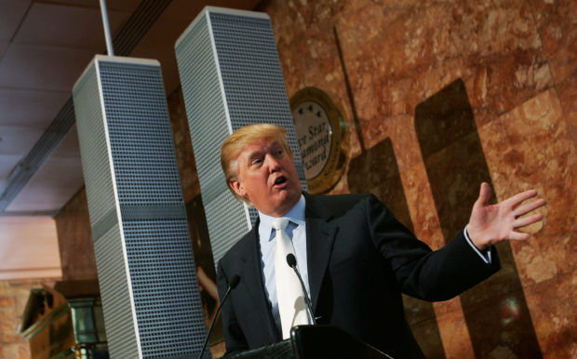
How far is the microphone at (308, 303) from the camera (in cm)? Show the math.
Edge pixels: (289, 253), (313, 324)
Actual size across the line of sight ≈ 20.4 cm
Apparent size = √((313 − 289)² + (324 − 253)²) = 75 px
Focal length ≈ 780 px
Distance from the camera = focal length × actual size / apparent size = 780 × 20.4 / 75 = 212.2 cm
